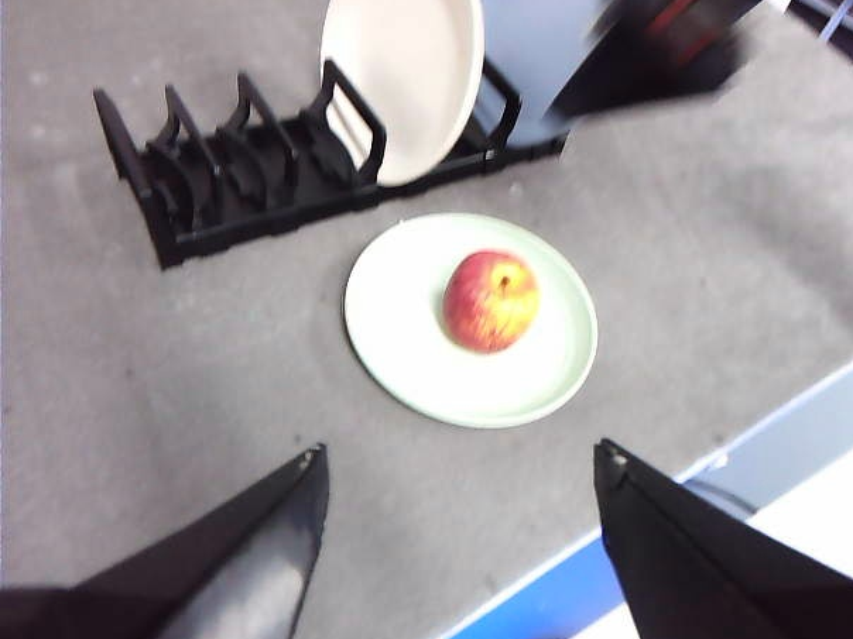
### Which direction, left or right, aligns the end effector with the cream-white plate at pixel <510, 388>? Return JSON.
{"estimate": "right"}

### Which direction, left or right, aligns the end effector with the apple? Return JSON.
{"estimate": "right"}

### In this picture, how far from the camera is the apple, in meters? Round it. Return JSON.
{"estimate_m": 0.46}

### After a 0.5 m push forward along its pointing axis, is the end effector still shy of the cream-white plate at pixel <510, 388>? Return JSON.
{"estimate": false}

